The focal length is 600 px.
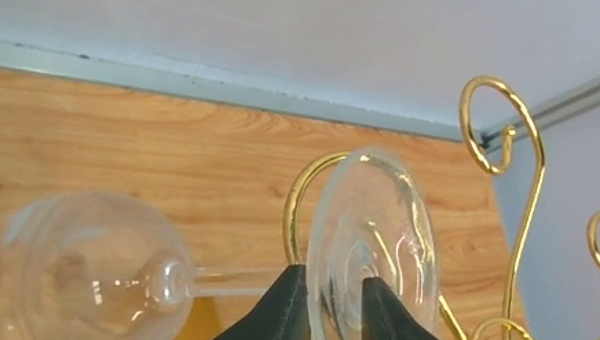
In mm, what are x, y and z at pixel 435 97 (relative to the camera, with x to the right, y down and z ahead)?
(175, -93, 761)

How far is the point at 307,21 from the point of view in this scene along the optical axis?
21.65 inches

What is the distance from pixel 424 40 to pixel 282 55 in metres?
0.148

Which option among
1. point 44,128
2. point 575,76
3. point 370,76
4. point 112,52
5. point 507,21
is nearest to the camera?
point 44,128

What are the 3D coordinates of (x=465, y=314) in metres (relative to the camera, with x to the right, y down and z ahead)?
(0.207, 0.180, 0.718)

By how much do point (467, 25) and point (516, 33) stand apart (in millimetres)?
70

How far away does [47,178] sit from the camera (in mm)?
465

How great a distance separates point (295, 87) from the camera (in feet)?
2.182

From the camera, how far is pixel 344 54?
618 millimetres

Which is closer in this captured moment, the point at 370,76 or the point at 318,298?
the point at 318,298

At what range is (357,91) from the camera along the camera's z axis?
71.0 cm

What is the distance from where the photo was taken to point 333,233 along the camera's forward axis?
0.147 m

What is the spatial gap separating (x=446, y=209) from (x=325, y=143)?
8.19 inches

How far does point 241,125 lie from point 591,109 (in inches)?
20.20

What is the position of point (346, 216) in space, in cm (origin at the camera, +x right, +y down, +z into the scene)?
(1.2, 1.2, 15.1)

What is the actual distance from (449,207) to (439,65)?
19.6 centimetres

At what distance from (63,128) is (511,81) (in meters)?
0.538

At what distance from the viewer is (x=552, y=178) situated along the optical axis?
85.4 cm

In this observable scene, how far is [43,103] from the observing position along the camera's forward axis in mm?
484

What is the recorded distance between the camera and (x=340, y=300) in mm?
141

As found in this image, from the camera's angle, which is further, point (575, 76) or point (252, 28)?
point (575, 76)

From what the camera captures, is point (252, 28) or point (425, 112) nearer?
point (252, 28)

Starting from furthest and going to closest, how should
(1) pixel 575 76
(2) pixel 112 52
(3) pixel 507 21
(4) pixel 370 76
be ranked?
(1) pixel 575 76 → (4) pixel 370 76 → (3) pixel 507 21 → (2) pixel 112 52
